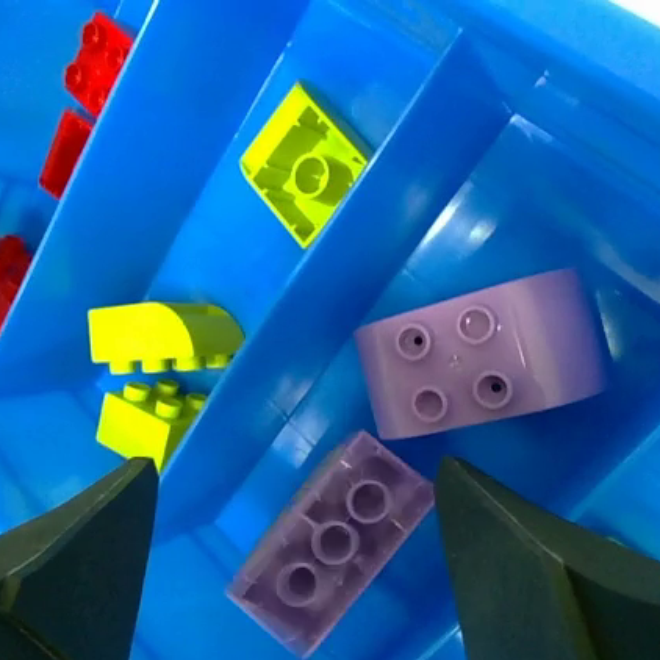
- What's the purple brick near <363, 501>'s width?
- ~1.2 in
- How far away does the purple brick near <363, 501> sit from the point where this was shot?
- ~6.8 in
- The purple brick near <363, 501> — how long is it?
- ~2.4 in
